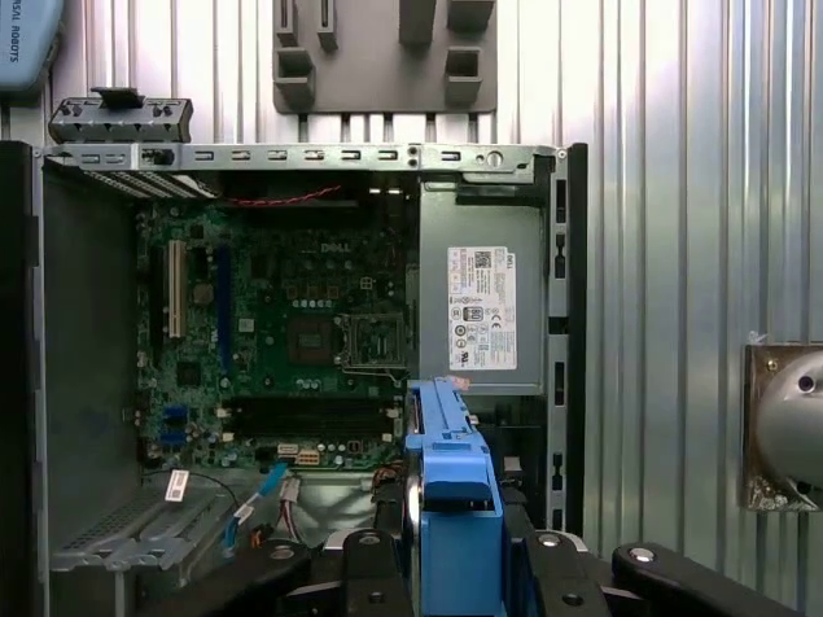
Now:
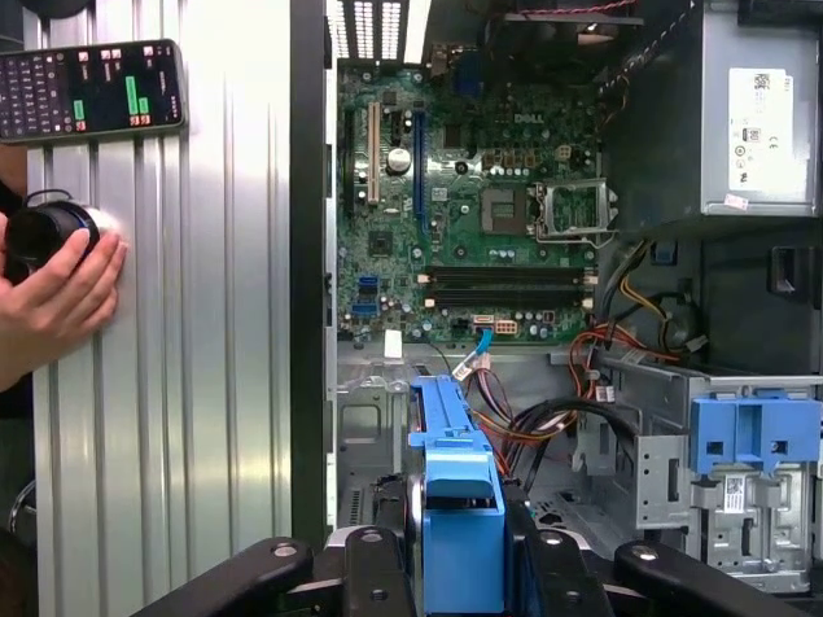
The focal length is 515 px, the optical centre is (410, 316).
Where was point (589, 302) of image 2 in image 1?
[387, 436]
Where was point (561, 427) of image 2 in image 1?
hidden
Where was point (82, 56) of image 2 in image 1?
out of view
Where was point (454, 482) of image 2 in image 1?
moved
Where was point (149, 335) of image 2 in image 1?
out of view
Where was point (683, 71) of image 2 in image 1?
[418, 241]
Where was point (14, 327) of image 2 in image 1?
out of view
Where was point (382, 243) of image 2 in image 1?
[191, 373]
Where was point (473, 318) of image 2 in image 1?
[278, 447]
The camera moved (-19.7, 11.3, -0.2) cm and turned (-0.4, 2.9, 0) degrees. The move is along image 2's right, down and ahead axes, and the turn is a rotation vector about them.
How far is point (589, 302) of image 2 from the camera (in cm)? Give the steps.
Match in image 1: (387, 436)
Lens distortion: small
With the camera's turn undone = (387, 436) rotated by (0.4, -2.9, 0) degrees = (361, 433)
Parallax in x = 361 − 589 = -228 px
Pixels from centre = 361 − 410 = -49 px
Depth = (focal length × move right − pixels from centre × move ahead) ÷ parallax = (515 × (-19.7) − (-49) × (-0.2)) ÷ (-228) = (-10145.5 − 9.8) ÷ (-228) = -10155.3 ÷ (-228) = 44.5 cm
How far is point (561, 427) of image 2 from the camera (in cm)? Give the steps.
Match in image 1: hidden, so can't triangulate
Depth ≈ 42.6 cm
